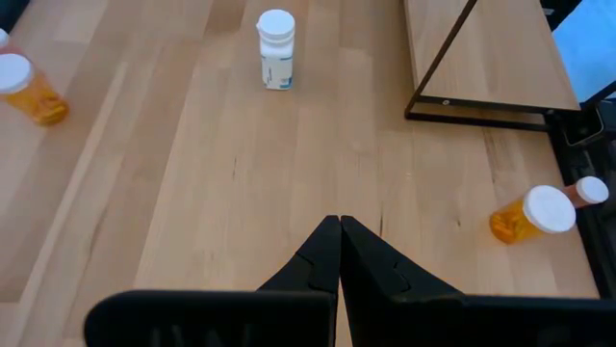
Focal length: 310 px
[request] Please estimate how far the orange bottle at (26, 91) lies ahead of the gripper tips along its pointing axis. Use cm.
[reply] 21.8 cm
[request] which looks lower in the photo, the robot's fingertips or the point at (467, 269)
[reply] the point at (467, 269)
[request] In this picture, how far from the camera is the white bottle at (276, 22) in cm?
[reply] 33.2 cm
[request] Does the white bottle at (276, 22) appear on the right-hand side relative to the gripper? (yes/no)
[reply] no
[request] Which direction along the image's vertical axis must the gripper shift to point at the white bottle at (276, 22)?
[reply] up
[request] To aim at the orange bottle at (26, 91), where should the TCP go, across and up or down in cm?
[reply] 29.2 cm to the left, then 3.1 cm up
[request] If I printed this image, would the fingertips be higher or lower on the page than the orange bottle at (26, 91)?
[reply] lower
